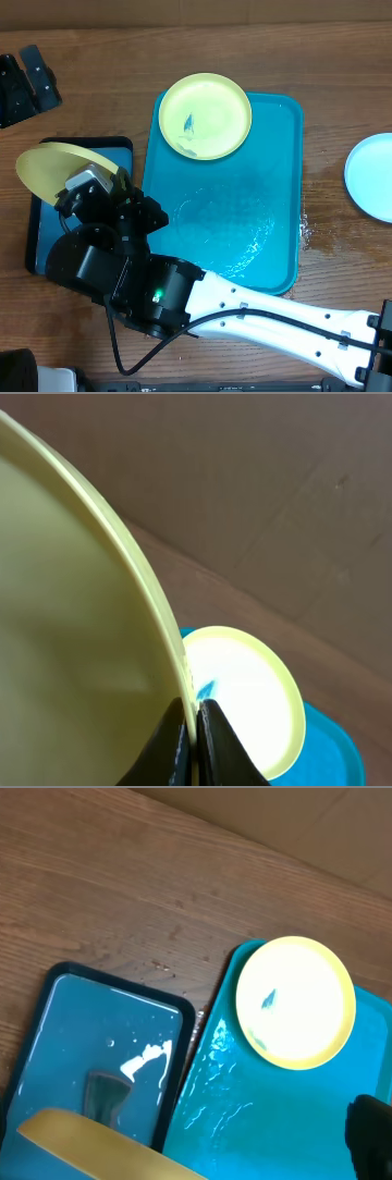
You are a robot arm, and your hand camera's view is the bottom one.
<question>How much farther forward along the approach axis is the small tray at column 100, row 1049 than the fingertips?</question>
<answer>Estimated 0.288 m.</answer>
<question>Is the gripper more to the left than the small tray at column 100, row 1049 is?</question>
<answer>No</answer>
